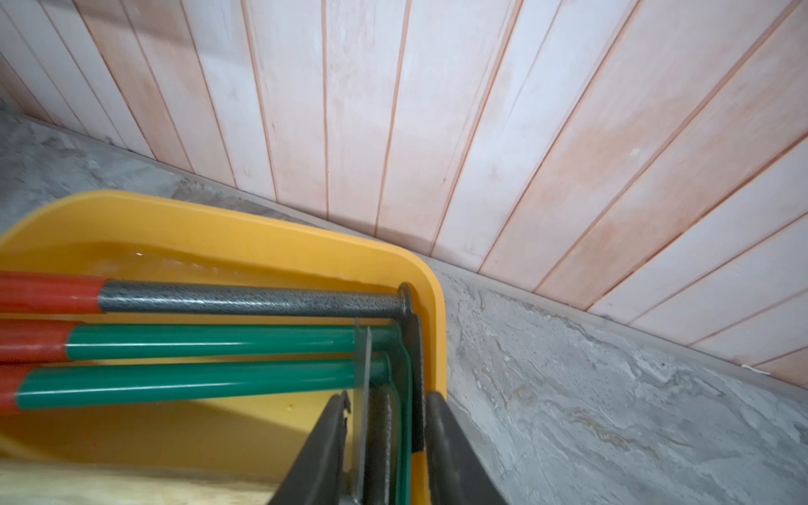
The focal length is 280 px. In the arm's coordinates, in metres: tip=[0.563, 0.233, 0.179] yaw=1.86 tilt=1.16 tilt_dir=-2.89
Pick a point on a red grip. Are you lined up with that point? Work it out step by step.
Red grip: pixel (65, 295)
Going straight down, the gripper lands at: (369, 460)
Gap right in the picture ≈ -0.210 m
Gap up in the picture ≈ 0.073 m
Picture right, in the arm's axes = (cos(yaw), sin(yaw)) = (cos(1.86), sin(1.86)) = (-0.285, 0.958)
Picture up, in the arm's axes = (-sin(yaw), cos(yaw)) = (-0.958, -0.285)
Move = gap right × picture right + gap up × picture up = -0.210 × (-0.285, 0.958) + 0.073 × (-0.958, -0.285) = (-0.010, -0.222) m
Goal = tip + move = (0.563, 0.233) + (-0.010, -0.222) = (0.553, 0.011) m
Length of the move = √((-0.010)² + (-0.222)²) = 0.222 m
Lined up (within 0.02 m)? 0.222 ≥ 0.02, so no
